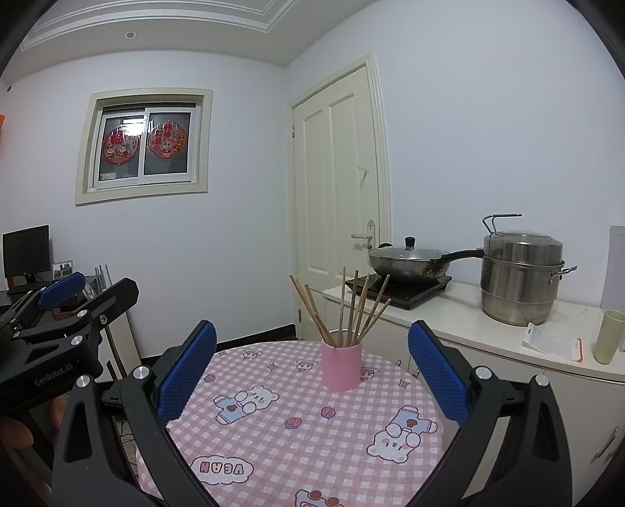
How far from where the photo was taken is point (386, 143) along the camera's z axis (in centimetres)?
113.0

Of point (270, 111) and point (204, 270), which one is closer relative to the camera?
point (204, 270)

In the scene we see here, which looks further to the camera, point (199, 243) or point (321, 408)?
point (199, 243)

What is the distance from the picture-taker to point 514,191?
65.5 centimetres

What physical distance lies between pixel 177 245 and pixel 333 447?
1.606 m

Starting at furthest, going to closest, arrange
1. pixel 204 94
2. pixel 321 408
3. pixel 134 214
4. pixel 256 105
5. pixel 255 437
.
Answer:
pixel 256 105 > pixel 204 94 > pixel 134 214 > pixel 321 408 > pixel 255 437

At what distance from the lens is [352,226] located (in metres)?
1.412

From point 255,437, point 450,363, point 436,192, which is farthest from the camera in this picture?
point 436,192

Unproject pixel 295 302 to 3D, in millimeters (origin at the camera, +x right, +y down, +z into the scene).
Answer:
(-135, 409, 2044)

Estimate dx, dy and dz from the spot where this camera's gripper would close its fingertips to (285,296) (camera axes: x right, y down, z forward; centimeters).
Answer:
(-22.3, 32.9, 191.4)

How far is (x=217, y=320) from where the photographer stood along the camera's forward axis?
1.723 meters

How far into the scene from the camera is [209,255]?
1657 millimetres

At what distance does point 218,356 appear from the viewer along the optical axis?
55.7 centimetres

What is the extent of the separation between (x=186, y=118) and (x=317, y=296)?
5.734 feet

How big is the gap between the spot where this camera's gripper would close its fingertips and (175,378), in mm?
79

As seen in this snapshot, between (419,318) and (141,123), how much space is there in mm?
2080

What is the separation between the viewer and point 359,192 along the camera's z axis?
4.387ft

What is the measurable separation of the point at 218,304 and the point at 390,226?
1.336 meters

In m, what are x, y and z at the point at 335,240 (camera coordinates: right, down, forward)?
(0.159, -0.088, 1.563)

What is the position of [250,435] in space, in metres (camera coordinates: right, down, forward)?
(-0.099, 0.299, 0.306)

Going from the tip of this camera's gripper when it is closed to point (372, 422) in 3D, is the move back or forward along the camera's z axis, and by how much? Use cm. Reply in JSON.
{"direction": "forward", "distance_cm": 20.1}

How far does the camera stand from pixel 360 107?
1.220 meters

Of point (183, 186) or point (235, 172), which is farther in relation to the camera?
point (235, 172)

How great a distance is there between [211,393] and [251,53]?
235.1 centimetres

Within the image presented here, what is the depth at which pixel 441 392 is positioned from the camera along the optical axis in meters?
0.077

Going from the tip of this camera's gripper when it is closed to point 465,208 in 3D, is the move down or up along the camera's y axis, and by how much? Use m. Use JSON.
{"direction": "up", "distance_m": 0.229}

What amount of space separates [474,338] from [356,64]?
5.157 ft
